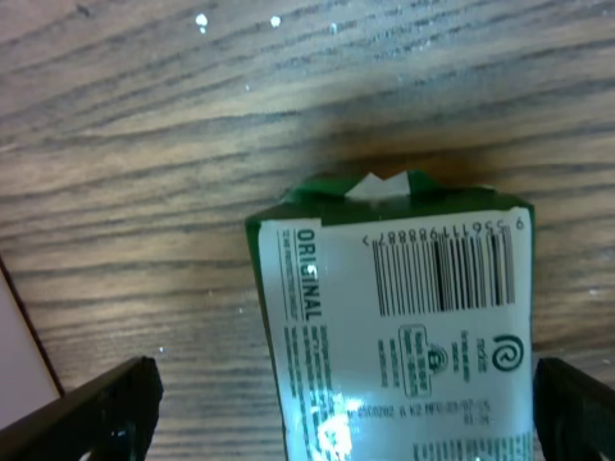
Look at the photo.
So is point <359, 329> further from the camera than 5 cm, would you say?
yes
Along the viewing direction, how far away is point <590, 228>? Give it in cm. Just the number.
9.3
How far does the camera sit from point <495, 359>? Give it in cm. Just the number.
7.3
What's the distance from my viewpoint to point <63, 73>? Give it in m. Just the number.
0.110
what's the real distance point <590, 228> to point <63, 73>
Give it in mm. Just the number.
136
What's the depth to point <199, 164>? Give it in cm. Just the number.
10.9
